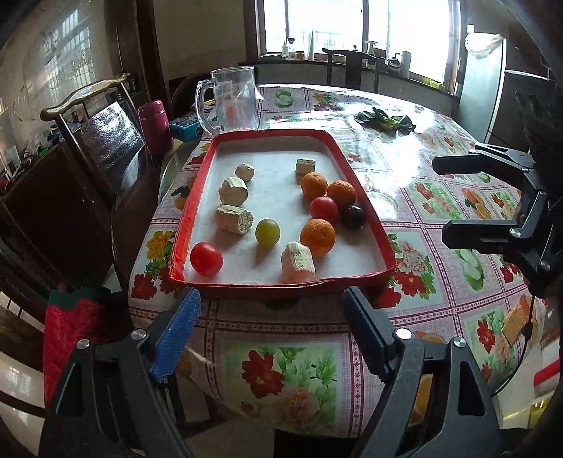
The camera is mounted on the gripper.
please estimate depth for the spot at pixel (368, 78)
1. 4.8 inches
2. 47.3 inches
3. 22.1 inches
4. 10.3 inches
2
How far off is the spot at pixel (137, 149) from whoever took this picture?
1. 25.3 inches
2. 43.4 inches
1
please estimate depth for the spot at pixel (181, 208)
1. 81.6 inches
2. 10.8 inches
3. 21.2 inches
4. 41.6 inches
2
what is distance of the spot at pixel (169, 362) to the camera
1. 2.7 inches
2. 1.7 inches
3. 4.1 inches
1
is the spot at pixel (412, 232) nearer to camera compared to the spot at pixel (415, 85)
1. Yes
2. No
1
